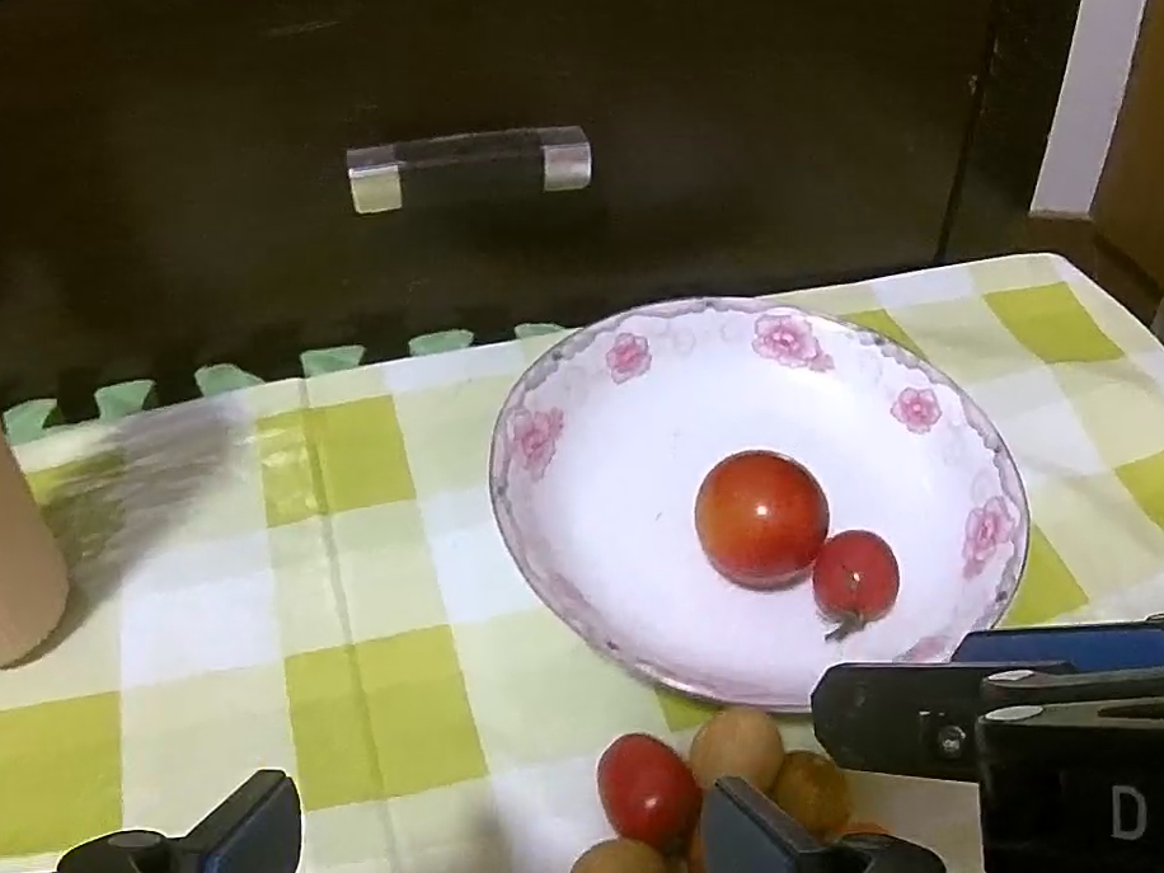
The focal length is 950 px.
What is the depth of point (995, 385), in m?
0.371
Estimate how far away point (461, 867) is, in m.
0.260
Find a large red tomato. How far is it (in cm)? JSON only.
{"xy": [761, 519], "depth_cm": 28.6}
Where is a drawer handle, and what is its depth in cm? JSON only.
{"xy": [469, 169], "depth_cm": 33.2}
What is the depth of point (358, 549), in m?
0.333
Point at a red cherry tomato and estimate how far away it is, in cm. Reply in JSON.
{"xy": [647, 788], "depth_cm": 25.2}
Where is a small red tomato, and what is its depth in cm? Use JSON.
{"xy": [857, 572], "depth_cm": 28.5}
